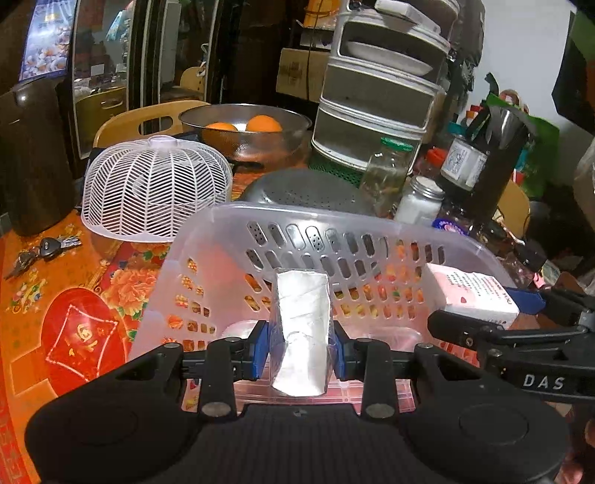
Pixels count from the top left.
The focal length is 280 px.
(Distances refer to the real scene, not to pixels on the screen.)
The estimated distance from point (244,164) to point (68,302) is 42.5 cm.
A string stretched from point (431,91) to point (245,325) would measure 52.5 cm.
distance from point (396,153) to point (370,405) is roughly 45.0 cm
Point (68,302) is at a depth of 25.1 cm.
